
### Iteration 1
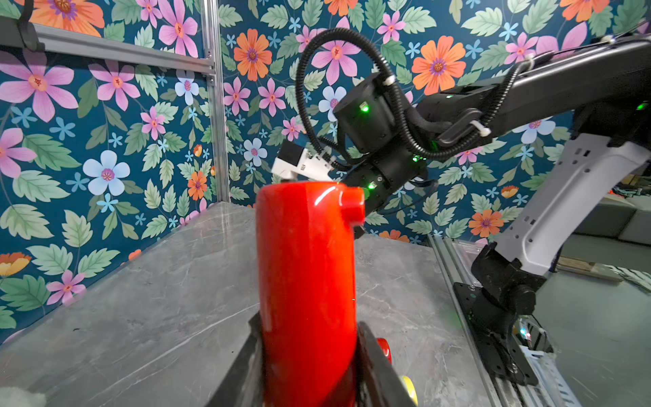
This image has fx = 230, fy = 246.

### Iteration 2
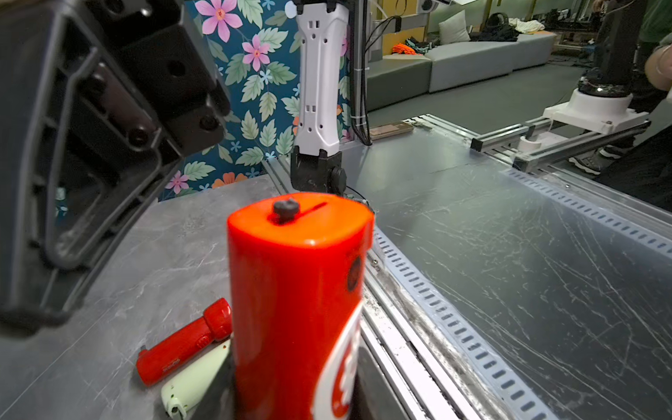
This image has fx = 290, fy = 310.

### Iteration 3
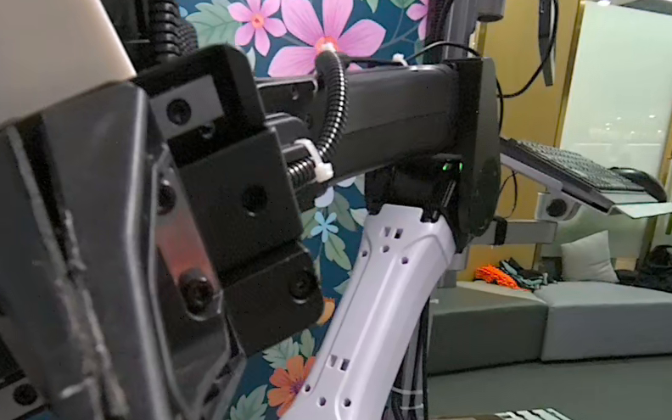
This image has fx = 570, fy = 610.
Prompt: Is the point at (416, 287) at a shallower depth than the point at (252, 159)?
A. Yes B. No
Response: B

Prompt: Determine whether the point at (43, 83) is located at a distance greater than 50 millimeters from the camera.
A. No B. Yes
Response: B

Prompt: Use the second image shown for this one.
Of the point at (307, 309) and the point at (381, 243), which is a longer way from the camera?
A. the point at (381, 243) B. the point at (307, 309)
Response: A

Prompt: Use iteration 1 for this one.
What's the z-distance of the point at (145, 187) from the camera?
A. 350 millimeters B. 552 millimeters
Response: B

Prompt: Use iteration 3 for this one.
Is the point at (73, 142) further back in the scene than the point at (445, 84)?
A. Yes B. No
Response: B

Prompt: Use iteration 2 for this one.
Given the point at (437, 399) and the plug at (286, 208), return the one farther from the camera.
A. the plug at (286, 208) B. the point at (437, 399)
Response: B

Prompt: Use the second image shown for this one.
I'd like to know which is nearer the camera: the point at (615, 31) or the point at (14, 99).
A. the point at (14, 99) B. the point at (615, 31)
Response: A

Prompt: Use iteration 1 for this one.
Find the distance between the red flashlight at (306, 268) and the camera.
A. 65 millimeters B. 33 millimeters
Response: A

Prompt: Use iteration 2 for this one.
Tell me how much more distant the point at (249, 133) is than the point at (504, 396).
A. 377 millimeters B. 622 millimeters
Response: A

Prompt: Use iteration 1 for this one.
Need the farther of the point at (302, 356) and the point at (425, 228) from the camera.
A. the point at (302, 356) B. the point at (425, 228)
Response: B

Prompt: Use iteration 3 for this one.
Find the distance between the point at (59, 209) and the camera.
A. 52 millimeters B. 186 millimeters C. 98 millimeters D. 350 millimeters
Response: C

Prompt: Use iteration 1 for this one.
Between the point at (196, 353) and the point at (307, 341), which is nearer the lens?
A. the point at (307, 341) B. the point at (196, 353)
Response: A

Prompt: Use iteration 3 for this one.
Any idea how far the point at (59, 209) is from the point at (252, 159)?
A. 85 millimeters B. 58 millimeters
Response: B

